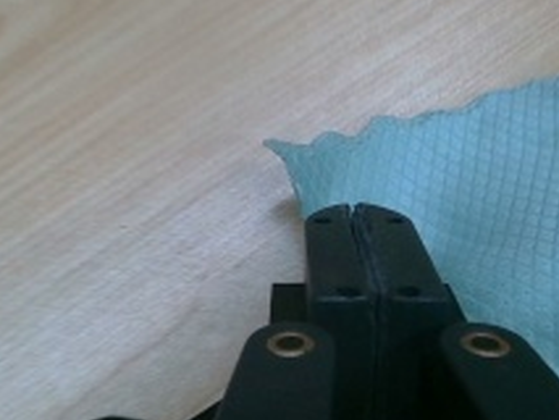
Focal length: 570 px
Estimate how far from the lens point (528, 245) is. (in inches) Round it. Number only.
4

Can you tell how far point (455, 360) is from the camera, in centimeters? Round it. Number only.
7

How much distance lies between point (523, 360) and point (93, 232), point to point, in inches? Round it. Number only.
4

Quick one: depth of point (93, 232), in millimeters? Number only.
126

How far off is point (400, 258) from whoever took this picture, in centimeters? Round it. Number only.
8

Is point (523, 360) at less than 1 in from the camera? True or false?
false

